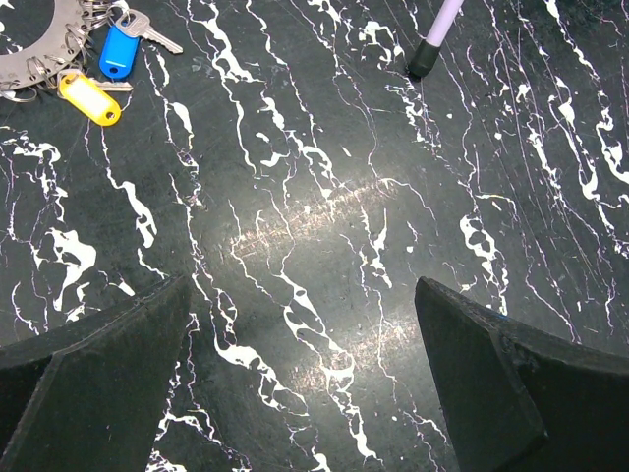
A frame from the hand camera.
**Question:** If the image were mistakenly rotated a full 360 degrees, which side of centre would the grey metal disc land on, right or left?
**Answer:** Left

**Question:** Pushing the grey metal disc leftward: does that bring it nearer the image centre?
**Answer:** No

